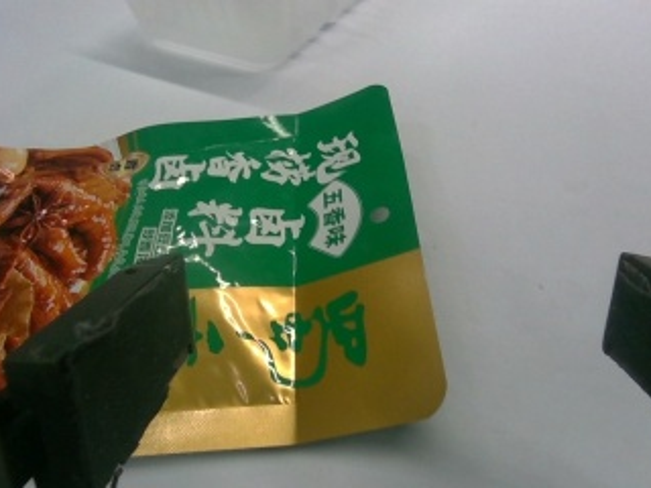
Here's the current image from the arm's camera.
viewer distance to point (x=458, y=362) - 16.3 cm.
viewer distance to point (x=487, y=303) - 17.6 cm.
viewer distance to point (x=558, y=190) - 20.8 cm.
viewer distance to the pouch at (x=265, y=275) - 18.3 cm.
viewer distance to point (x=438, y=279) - 18.6 cm.
